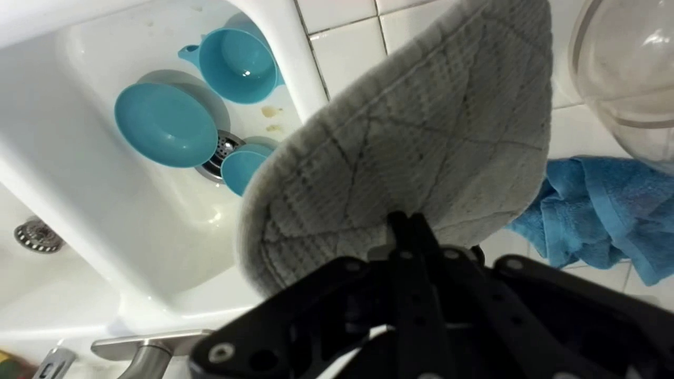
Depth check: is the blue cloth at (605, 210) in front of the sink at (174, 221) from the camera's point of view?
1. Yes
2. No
1
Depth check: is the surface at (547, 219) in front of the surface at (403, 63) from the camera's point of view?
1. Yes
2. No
2
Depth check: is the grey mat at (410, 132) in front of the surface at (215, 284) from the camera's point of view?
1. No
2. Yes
2
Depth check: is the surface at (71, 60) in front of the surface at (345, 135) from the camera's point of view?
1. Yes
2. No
2
